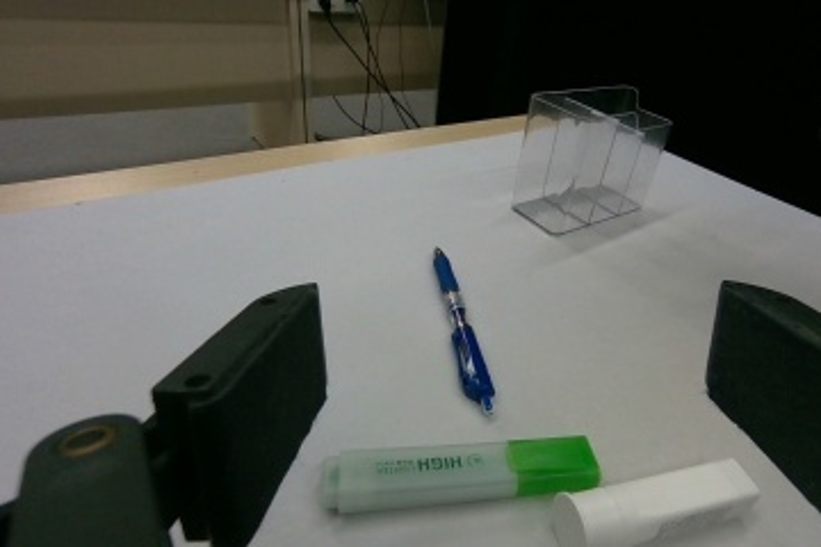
Tell me the width of the highlighter in the real world. Answer: Something like 2.3 cm.
the highlighter or the pen nearer to camera Answer: The highlighter is nearer.
Along the viewing direction, how far away is the white marker? Answer: Estimated at 19.8 cm.
Along whichever side is longest, how long is the highlighter? Answer: Roughly 11.9 cm.
